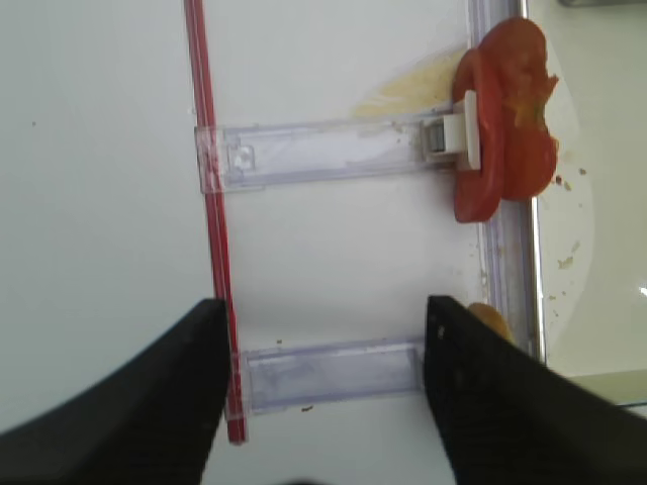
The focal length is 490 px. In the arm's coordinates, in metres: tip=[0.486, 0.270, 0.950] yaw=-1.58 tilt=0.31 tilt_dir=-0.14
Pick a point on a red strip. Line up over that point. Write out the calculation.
Red strip: pixel (218, 253)
Going straight down, the gripper lands at: (311, 244)
Offset right in the image ≈ -0.057 m
Offset up in the image ≈ -0.005 m
Image right, in the arm's axes = (cos(yaw), sin(yaw)) = (cos(-1.58), sin(-1.58)) = (-0.009, -1.000)
Image up, in the arm's axes = (-sin(yaw), cos(yaw)) = (1.000, -0.009)
Move = offset right * image right + offset up * image up = -0.057 * (-0.009, -1.000) + (-0.005) * (1.000, -0.009) = (-0.004, 0.057) m
Goal = tip + move = (0.486, 0.270) + (-0.004, 0.057) = (0.482, 0.327) m
Distance to move = sqrt((-0.004)^2 + 0.057^2) = 0.057 m
Lined up before moving (within 0.02 m)? 0.057 >= 0.02, so no
